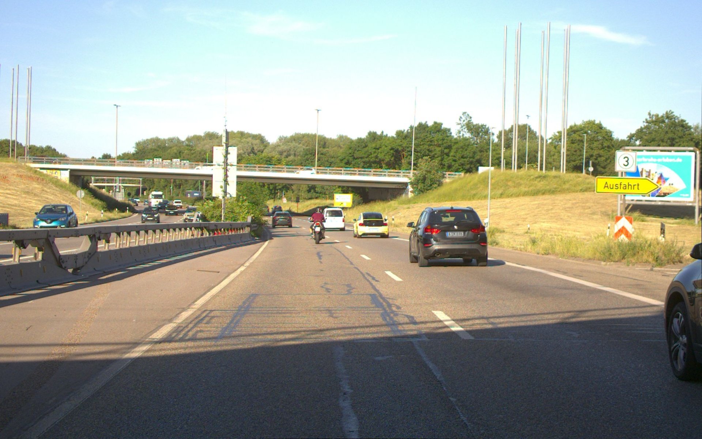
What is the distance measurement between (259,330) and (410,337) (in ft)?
6.57

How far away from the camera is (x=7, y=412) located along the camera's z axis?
9.00m

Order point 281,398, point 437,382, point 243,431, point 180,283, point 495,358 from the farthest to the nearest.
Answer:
point 180,283 → point 495,358 → point 437,382 → point 281,398 → point 243,431

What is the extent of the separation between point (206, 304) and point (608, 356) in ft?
26.4

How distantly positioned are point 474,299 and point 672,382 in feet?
33.0

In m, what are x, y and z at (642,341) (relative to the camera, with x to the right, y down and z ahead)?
(3.34, 1.43, 14.24)

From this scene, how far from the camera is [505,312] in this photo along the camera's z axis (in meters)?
18.2

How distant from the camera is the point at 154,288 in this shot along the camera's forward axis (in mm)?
21898

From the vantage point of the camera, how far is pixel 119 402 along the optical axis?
9.77 meters

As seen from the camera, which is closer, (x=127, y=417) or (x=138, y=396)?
(x=127, y=417)

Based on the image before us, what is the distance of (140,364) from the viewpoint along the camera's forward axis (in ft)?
39.3

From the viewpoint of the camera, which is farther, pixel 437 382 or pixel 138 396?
pixel 437 382

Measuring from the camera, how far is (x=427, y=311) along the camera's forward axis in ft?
60.4

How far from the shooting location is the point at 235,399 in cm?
986

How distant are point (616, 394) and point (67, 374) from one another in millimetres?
4755

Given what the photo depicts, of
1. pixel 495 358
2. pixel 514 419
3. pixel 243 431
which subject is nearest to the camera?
pixel 243 431

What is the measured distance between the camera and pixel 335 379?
434 inches

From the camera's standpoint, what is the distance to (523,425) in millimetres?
8708

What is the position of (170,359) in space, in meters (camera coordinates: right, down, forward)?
(-1.77, 1.42, 12.40)

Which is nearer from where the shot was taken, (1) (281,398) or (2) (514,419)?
(2) (514,419)

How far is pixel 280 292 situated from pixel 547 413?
43.7 ft

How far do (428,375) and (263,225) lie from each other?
5308 cm

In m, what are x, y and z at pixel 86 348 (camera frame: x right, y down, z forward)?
(-2.71, 1.37, 12.95)
